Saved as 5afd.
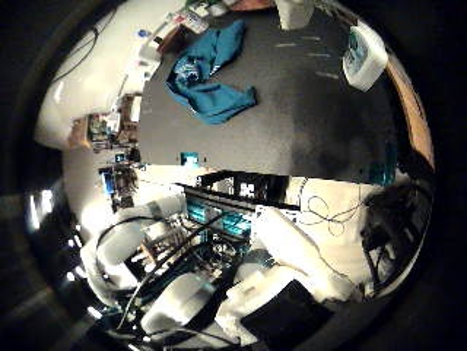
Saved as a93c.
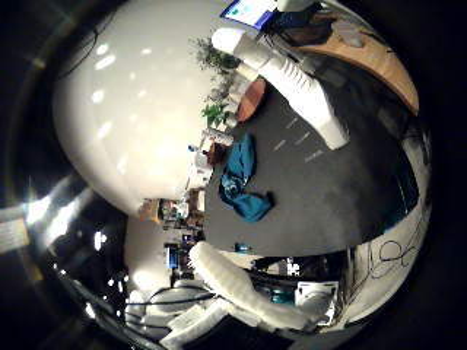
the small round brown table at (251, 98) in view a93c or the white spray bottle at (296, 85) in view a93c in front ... The white spray bottle
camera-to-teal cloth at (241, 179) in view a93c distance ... 465 mm
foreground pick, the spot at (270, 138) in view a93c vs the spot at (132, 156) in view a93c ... The spot at (270, 138) in view a93c
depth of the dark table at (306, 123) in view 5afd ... 170 mm
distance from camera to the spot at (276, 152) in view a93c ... 345 mm
